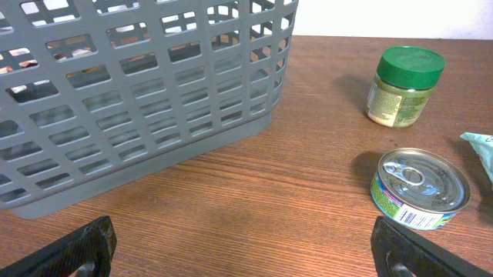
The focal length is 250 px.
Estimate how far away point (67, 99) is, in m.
0.185
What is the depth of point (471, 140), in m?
0.281
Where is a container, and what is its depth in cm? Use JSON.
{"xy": [142, 81], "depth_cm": 20.5}
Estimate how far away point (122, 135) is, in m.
0.238
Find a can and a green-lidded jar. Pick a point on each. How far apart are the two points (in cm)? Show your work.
Can: pixel (420, 185), depth ≈ 23.0 cm
Green-lidded jar: pixel (411, 65), depth ≈ 28.1 cm
Gap across the image ≈ 12.9 cm
Depth gap = 28.1 - 23.0 = 5.1 cm
Total distance = sqrt(gap across the image^2 + depth gap^2) = sqrt(12.9^2 + 5.1^2) = 13.9 cm
